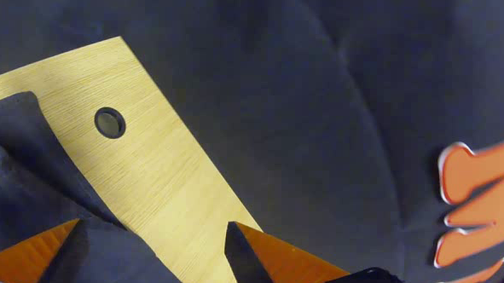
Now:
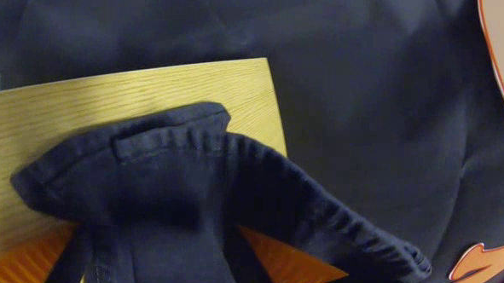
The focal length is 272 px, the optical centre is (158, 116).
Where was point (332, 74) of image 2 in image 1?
[165, 25]
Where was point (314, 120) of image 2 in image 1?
[180, 72]
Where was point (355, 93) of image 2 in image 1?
[190, 31]
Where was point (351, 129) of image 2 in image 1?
[209, 66]
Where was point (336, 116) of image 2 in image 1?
[191, 60]
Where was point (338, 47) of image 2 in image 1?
[155, 0]
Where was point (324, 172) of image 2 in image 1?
[219, 117]
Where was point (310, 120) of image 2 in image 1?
[178, 73]
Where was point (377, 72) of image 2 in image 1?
[193, 2]
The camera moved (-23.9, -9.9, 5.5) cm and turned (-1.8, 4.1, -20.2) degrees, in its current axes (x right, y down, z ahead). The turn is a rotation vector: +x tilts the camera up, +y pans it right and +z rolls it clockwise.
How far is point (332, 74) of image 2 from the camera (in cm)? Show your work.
In image 1: (165, 25)
Lens distortion: too large to triangulate
Depth ≈ 37.5 cm
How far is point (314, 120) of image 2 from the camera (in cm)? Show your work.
In image 1: (180, 72)
Lens distortion: too large to triangulate
Depth ≈ 42.8 cm
